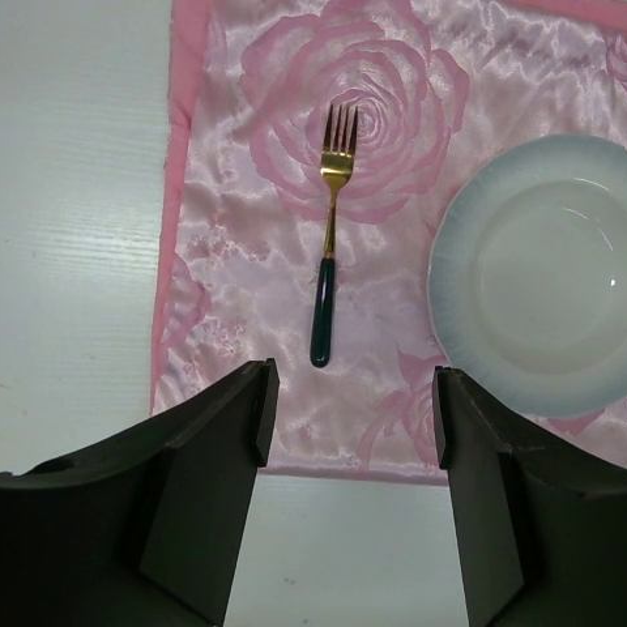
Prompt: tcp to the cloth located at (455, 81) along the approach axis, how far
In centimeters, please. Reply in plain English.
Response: The along-axis distance from the fingertips to the cloth located at (455, 81) works out to 29 centimeters.

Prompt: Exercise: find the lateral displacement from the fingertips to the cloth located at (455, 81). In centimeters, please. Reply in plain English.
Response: Centering the tool tip on the cloth located at (455, 81) calls for a sideways translation of 6 centimeters to the right.

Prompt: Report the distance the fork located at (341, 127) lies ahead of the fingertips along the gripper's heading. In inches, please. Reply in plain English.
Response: Along the gripper's pointing direction, the fork located at (341, 127) lies ahead of the fingertips by 10 inches.

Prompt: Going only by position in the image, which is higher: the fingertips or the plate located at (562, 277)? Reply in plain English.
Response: In the image, the plate located at (562, 277) appears higher than the fingertips.

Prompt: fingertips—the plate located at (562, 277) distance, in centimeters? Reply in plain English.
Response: The straight-line distance between the gripper tips and the plate located at (562, 277) is 31 centimeters.

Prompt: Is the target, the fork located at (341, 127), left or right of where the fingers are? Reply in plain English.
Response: The lateral correction needed for the fork located at (341, 127) is to the left.

